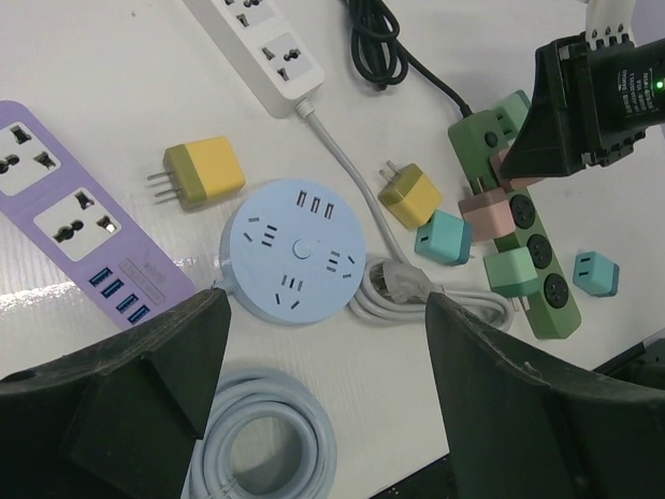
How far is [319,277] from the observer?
31.3 centimetres

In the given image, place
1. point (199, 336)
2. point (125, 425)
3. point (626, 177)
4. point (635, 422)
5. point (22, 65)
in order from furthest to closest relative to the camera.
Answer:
1. point (626, 177)
2. point (22, 65)
3. point (199, 336)
4. point (125, 425)
5. point (635, 422)

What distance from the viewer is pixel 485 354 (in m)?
0.086

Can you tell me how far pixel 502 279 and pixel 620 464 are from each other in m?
0.384

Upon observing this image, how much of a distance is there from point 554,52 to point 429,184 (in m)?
0.137

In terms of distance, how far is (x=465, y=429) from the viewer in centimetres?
9.8

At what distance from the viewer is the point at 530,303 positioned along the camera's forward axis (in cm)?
42.8

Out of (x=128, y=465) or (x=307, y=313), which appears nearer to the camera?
(x=128, y=465)

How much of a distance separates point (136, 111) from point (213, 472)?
0.248 meters

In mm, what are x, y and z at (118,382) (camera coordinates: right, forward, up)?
(-39, 77, -24)

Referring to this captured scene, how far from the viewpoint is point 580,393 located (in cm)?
6.0

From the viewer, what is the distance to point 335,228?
325 mm

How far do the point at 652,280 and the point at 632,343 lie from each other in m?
0.106

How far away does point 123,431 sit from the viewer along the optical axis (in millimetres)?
79

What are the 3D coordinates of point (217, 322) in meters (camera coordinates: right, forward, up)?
(-0.037, 0.135, -0.023)

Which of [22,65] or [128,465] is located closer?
[128,465]

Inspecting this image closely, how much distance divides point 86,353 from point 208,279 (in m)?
0.218

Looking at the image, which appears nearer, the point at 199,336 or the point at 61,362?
the point at 61,362

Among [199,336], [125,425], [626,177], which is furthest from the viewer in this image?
[626,177]

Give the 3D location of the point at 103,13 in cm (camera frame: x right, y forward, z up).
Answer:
(-16.5, 30.3, 17.0)

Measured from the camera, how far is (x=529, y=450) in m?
0.064

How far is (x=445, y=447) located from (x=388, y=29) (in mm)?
384

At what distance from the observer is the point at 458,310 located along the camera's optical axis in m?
0.118
